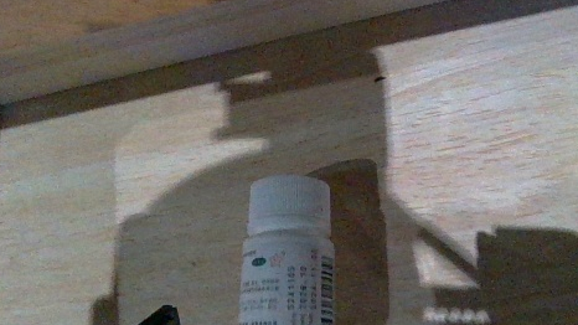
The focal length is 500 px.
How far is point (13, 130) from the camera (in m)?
0.218
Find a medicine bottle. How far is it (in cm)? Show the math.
Position in the image: (285, 319)
Edges: (242, 267), (334, 269)
Apparent size = sqrt((334 - 242)^2 + (269 - 267)^2) = 92 px
True size: about 2.9 cm
Distance = focal length * true size / apparent size = 500 * 2.9 / 92 = 15.8 cm
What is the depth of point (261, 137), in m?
0.198
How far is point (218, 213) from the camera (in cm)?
19.1
